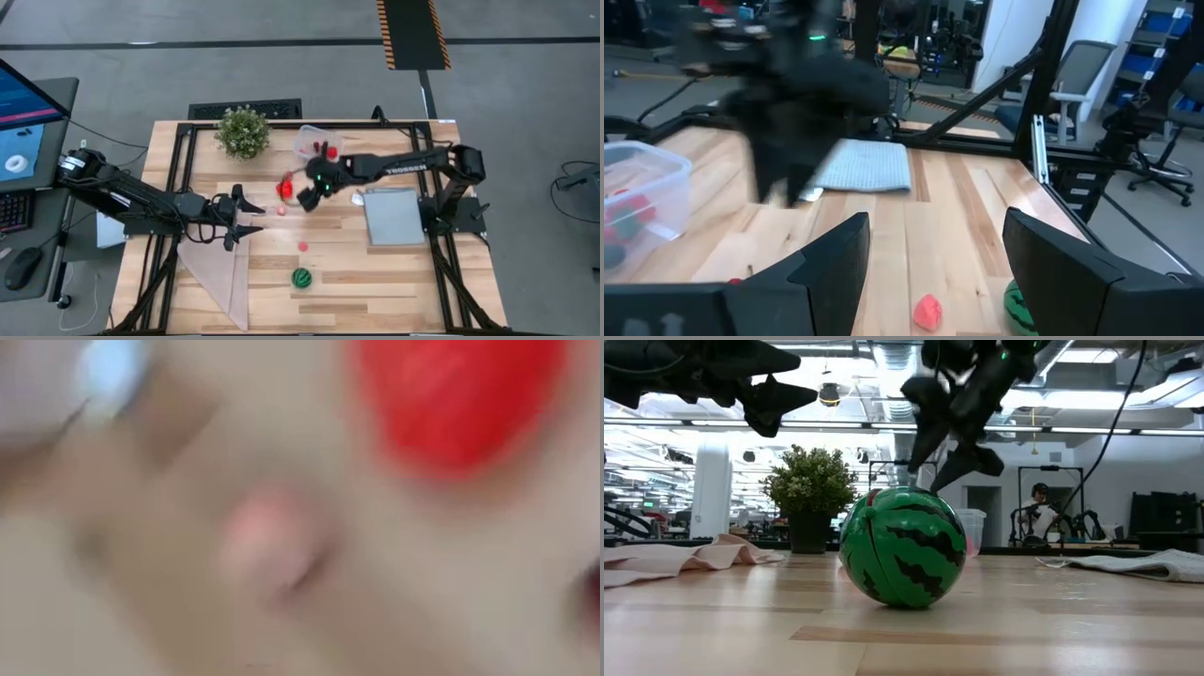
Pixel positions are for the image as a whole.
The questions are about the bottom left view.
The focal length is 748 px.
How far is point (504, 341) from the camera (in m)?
0.175
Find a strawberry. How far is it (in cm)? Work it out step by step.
Pixel: (463, 359)
Edges: (357, 368), (567, 368)
Apparent span = 567 - 357 = 210 px
Physical span ~ 5.2 cm
Depth = focal length * physical span / apparent span = 748 * 5.2 / 210 = 18.5 cm
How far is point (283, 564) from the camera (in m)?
0.229
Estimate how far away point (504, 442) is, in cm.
19.2
